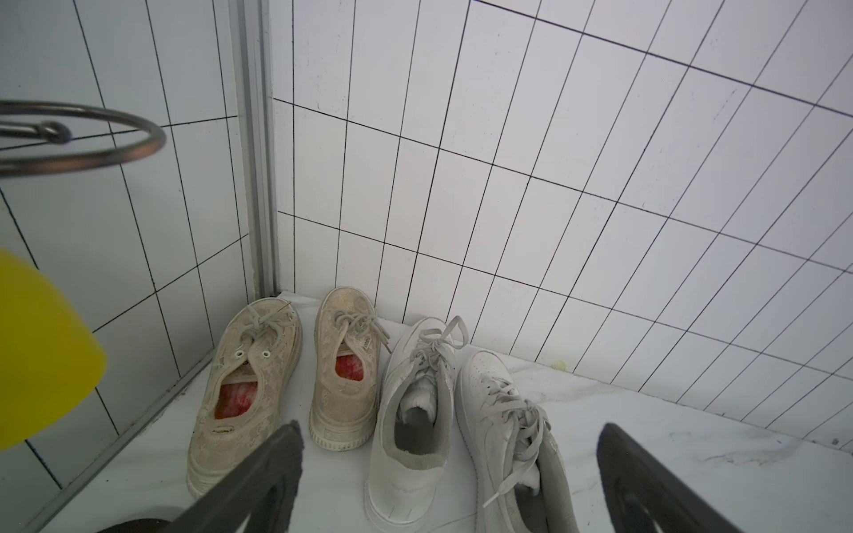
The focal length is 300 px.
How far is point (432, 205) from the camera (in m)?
0.462
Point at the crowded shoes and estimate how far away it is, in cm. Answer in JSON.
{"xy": [344, 406], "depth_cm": 32.5}
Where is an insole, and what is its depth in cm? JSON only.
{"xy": [235, 398], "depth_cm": 29.3}
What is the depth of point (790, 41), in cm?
33.0
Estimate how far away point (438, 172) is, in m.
0.438
